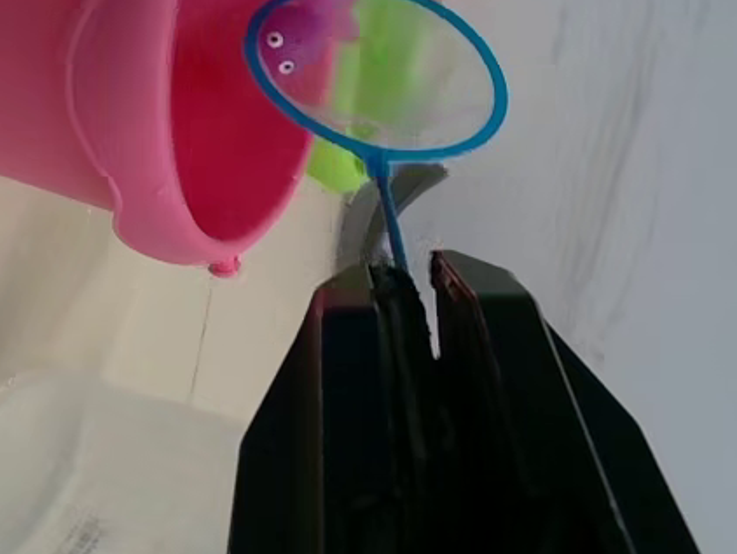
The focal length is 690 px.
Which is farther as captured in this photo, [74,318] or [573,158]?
[573,158]

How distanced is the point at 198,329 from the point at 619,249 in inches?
18.40

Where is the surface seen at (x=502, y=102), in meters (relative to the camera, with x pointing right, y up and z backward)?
(0.036, 0.048, -0.187)

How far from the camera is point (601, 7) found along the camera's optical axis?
2.142ft

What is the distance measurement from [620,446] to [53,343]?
21.7 cm

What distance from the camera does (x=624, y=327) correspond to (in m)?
0.686

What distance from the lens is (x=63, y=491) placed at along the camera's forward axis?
0.643ft

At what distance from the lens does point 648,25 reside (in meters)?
0.642

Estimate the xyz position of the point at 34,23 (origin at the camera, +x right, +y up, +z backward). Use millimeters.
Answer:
(-60, 45, -117)

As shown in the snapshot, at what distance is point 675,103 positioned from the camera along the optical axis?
64.9 centimetres

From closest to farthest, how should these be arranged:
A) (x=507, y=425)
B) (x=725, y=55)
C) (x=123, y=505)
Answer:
1. (x=507, y=425)
2. (x=123, y=505)
3. (x=725, y=55)

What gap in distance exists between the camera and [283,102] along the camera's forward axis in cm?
14.9

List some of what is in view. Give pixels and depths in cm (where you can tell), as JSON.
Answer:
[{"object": "net", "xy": [378, 67]}, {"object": "pink fish", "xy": [299, 21], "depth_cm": 16.6}, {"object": "pink bucket", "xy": [61, 25], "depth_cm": 11.5}]

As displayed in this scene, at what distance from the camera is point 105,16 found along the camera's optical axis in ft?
0.367

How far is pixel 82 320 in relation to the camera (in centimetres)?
24.8

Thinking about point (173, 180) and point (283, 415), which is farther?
point (173, 180)

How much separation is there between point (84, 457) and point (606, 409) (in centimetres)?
17.9

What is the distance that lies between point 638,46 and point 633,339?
0.925ft
